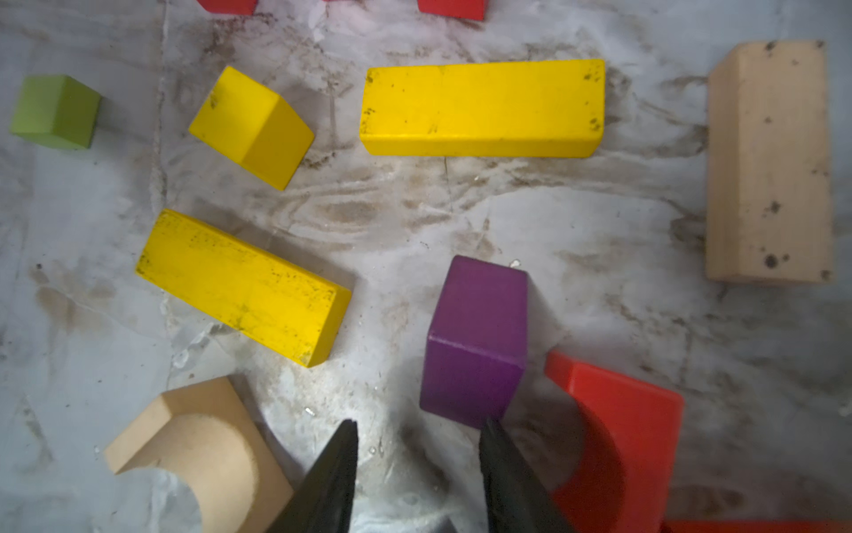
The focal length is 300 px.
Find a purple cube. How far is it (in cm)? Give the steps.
Position in the image: (475, 365)
Edge pixels: (429, 332), (526, 356)
Apparent span = √((526 - 429)² + (356 - 332)²) = 100 px
Physical span ≈ 2.9 cm
Distance = focal length × physical span / apparent span = 300 × 2.9 / 100 = 8.7 cm
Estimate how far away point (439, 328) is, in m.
0.092
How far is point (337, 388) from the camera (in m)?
0.121
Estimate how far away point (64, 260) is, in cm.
15.4
